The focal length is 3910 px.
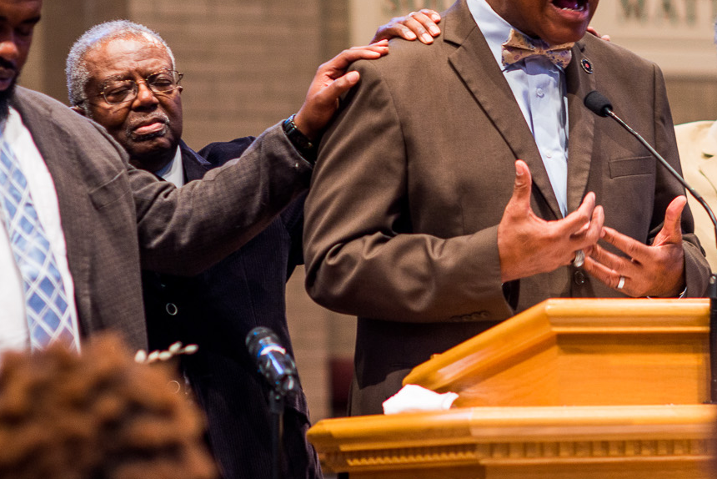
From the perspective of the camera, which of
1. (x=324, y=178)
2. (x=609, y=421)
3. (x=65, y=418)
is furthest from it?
(x=324, y=178)

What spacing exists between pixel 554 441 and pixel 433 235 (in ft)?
4.27

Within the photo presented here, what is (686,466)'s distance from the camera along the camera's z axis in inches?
213

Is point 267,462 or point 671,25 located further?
point 671,25

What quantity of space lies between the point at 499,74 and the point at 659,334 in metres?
1.30

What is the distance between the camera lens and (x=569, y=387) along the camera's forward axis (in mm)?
5554

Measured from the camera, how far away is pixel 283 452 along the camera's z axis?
7400 millimetres

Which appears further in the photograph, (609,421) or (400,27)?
(400,27)

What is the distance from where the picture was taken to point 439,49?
6937mm

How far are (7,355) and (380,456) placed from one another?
247 centimetres

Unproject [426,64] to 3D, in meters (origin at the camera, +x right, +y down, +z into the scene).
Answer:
(0.12, -0.31, 6.86)

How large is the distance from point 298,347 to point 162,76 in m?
8.38

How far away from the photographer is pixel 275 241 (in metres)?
7.88

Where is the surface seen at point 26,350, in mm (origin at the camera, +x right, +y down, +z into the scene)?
(-484, 162, 5706)

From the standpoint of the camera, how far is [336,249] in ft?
21.2

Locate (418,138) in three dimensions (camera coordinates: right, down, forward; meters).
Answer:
(0.10, -0.17, 6.69)

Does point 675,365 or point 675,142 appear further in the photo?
point 675,142

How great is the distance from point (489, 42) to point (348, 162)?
0.47 meters

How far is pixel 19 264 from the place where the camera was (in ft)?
19.3

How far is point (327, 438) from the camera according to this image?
599cm

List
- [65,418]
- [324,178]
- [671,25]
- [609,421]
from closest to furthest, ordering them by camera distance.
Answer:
[65,418] → [609,421] → [324,178] → [671,25]

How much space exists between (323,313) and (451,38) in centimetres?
965

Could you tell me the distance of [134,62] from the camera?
26.2ft
